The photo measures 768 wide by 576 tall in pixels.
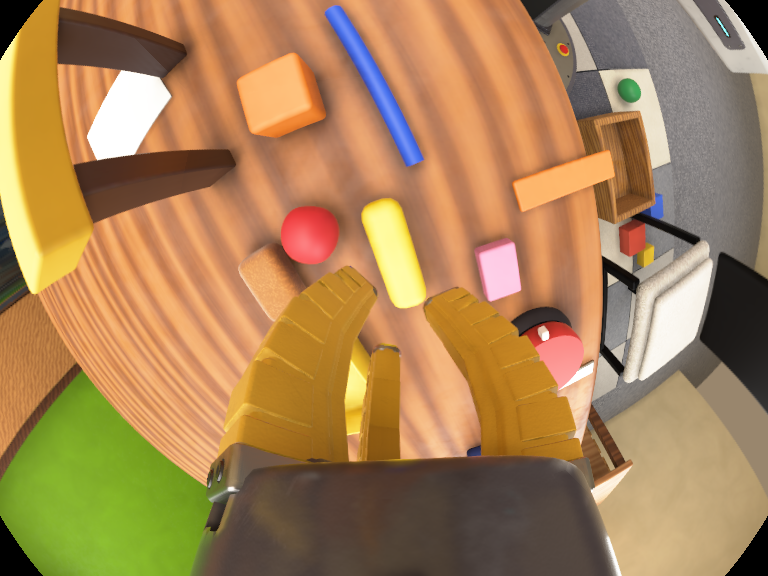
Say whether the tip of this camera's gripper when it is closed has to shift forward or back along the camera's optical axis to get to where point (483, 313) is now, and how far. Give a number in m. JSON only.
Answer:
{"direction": "back", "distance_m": 0.032}

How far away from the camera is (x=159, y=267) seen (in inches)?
9.79

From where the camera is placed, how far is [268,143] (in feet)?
0.645

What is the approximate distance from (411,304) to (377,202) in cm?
9.3

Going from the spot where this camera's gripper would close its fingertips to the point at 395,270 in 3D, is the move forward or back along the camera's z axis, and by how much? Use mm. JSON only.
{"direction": "forward", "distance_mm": 86}

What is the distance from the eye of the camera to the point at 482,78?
169 mm

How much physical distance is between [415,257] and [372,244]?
0.038 meters

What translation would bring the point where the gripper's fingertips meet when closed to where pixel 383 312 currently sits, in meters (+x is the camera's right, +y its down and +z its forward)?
(-0.006, 0.007, 0.135)

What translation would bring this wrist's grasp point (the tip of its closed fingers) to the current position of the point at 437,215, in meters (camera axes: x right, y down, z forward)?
(0.041, -0.080, 0.091)

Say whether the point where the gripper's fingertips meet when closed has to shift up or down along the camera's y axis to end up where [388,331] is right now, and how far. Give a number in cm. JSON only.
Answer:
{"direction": "down", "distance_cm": 2.8}

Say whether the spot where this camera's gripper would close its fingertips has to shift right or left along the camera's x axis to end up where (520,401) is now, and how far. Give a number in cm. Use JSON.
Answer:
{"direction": "right", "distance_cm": 3.2}

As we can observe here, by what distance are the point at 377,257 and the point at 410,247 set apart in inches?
1.12

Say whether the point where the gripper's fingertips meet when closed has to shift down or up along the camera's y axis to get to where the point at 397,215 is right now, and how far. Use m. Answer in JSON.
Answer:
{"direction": "up", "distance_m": 0.074}

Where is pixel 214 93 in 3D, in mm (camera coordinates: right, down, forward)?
(-159, -182, 170)

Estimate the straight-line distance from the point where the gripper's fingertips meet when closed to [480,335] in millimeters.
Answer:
52

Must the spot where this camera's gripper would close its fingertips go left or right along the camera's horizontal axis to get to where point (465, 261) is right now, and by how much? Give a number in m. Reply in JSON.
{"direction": "right", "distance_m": 0.071}

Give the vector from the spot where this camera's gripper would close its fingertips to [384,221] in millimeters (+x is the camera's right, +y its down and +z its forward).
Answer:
(-5, -69, 68)

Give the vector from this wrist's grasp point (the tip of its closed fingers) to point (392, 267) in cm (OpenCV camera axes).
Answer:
(0.1, -3.4, 8.5)

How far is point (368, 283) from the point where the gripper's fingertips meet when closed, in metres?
0.025

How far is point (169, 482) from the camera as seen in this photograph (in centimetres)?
150.7
